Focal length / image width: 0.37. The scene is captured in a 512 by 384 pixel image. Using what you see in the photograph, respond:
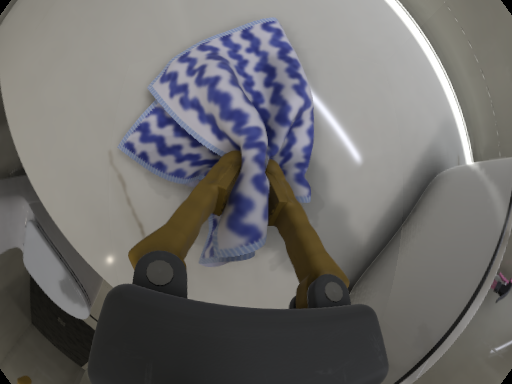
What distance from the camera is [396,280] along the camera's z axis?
12.5 centimetres

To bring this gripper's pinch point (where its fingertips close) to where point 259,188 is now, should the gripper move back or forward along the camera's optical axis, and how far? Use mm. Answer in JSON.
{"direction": "back", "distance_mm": 36}

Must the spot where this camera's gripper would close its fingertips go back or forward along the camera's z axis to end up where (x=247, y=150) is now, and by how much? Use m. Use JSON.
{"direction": "back", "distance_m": 0.028}

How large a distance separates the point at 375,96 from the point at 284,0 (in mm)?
137

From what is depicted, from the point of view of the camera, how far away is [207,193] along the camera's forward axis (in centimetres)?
9.0

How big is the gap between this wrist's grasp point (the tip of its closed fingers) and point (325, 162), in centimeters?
6.8

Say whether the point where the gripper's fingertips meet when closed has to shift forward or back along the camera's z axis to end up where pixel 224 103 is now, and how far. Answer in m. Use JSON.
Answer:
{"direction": "back", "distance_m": 0.031}

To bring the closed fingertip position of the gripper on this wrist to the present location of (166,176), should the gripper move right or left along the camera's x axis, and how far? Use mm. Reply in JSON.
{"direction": "left", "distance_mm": 62}

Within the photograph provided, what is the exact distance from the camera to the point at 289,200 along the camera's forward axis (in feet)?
0.342

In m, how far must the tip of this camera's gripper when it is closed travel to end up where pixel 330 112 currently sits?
0.090

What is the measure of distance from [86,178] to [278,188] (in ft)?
0.559

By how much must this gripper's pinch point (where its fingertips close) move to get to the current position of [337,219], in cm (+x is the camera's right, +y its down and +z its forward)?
(8.2, 4.1, 3.0)

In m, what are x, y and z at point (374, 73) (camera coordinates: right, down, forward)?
(0.126, -0.126, 0.144)

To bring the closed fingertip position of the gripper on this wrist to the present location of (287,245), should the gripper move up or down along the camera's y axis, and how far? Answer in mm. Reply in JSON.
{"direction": "down", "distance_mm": 44}

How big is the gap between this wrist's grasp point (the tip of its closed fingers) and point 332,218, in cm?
9.1

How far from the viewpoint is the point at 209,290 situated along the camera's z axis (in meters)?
0.160

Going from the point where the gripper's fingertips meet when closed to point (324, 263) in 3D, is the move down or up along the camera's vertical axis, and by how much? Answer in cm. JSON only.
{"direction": "down", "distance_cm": 4.7}

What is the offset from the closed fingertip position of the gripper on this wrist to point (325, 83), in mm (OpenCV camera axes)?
(67, -82, 5)

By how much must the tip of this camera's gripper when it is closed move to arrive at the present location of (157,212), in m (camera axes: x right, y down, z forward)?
(-0.076, 0.032, 0.005)

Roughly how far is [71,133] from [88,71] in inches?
2.49
